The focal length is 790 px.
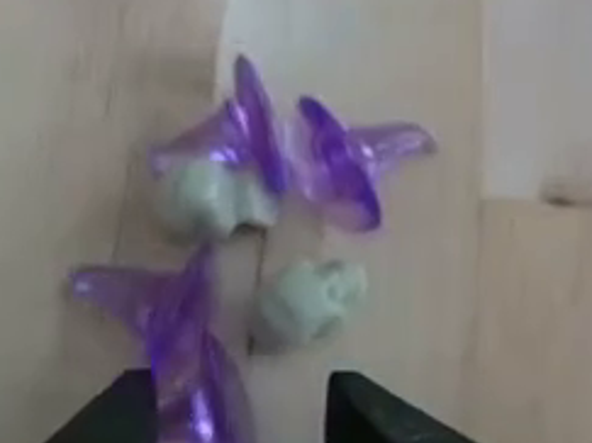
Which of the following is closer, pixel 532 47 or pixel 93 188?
pixel 93 188

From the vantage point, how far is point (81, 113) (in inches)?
5.21

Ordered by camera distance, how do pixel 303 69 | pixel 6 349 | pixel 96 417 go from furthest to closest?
pixel 303 69 → pixel 6 349 → pixel 96 417

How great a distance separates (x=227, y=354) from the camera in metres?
0.12

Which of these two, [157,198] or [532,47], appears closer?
[157,198]

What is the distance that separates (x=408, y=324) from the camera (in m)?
0.12

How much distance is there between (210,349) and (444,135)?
0.06m

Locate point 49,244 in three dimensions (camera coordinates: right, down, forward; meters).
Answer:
(-0.039, 0.004, 0.122)

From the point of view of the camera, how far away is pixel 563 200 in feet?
0.45

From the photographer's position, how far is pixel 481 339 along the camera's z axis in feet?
0.41

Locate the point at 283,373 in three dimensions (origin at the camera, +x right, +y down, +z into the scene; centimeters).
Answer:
(-0.2, 2.3, 11.9)

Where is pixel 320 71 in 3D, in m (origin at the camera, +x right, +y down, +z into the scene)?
(0.004, -0.026, 0.141)

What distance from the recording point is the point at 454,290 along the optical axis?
0.421ft

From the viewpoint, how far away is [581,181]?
139 mm

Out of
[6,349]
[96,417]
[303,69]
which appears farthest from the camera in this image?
[303,69]

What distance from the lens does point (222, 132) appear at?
5.15 inches

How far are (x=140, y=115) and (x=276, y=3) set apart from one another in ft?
0.11

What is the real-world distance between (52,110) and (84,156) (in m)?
0.01

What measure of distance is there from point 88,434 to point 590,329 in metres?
0.08

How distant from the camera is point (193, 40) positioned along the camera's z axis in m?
0.14

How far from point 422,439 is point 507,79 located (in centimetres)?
8.0
